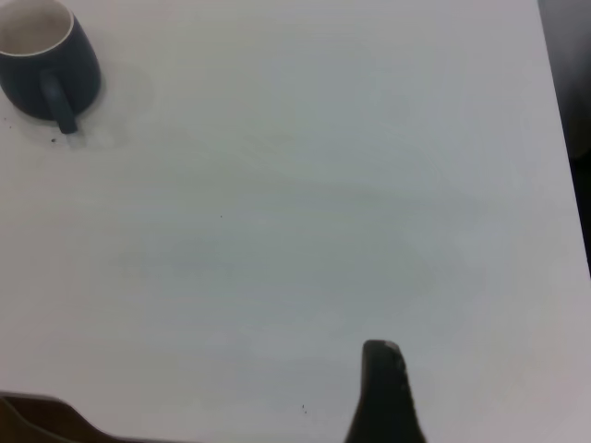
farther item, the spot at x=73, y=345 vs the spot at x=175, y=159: The spot at x=175, y=159
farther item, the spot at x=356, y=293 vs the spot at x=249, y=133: The spot at x=249, y=133
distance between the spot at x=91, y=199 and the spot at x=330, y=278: 0.232 m
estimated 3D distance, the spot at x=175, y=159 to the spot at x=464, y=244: 0.284 m
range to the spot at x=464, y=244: 0.517 m
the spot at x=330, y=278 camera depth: 0.496 m
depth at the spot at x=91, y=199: 0.523 m
